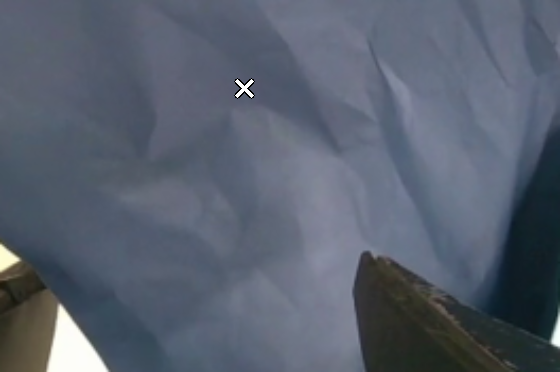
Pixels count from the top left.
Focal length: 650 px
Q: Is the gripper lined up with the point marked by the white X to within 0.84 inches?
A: No
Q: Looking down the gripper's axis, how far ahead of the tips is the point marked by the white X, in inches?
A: 4.0 inches
